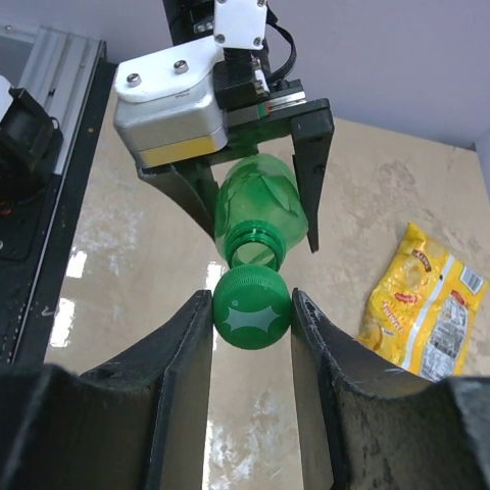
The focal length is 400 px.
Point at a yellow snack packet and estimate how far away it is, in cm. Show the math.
Location: (424, 305)
Endpoints: (380, 280), (471, 329)
Size in the image = √((471 - 380)² + (329 - 280)²) = 103 px
Physical size ≈ 15.9 cm
Depth = focal length × physical size / size in the image = 400 × 15.9 / 103 = 61.7 cm
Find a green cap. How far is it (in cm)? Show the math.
Location: (251, 293)
Endpoints: (252, 264), (252, 349)
Size in the image = 349 - 264 = 85 px
Physical size ≈ 3.0 cm
Depth = focal length × physical size / size in the image = 400 × 3.0 / 85 = 14.1 cm
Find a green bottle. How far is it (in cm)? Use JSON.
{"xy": [260, 214], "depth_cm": 23.1}
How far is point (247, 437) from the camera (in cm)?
47.7
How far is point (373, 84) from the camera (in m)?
0.707
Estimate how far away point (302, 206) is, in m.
0.264
